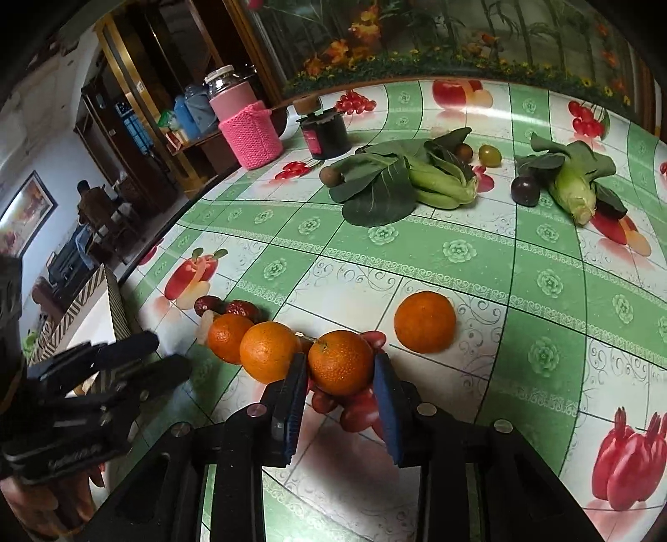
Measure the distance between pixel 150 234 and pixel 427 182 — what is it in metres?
3.562

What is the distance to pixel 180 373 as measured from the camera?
12.8 centimetres

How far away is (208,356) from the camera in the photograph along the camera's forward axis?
17.0cm

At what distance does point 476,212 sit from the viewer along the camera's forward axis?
17.6cm

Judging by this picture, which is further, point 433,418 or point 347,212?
point 347,212

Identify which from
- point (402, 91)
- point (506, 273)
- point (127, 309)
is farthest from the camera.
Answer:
point (402, 91)

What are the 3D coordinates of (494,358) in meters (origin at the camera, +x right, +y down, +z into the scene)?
(0.082, 0.032, 0.112)

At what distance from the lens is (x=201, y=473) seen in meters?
0.060

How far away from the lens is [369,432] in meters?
0.112

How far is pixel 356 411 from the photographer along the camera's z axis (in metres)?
0.120

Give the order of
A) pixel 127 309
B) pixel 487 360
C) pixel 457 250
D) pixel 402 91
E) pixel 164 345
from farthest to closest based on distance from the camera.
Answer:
pixel 402 91 → pixel 127 309 → pixel 164 345 → pixel 457 250 → pixel 487 360

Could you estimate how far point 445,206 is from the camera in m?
0.182

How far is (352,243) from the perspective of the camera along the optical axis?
192 millimetres

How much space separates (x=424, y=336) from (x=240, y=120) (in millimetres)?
383

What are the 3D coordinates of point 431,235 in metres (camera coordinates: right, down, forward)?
(0.069, -0.044, 0.174)

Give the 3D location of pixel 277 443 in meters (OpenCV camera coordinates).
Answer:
(-0.018, 0.046, 0.069)

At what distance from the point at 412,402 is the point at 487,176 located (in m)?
0.230

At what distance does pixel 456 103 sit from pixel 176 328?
44.6 centimetres

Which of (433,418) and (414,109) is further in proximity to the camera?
(414,109)

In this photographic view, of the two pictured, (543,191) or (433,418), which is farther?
(543,191)

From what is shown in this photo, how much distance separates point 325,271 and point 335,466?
0.127 metres

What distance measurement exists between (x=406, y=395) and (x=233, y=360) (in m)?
0.104

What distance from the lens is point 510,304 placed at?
0.410ft
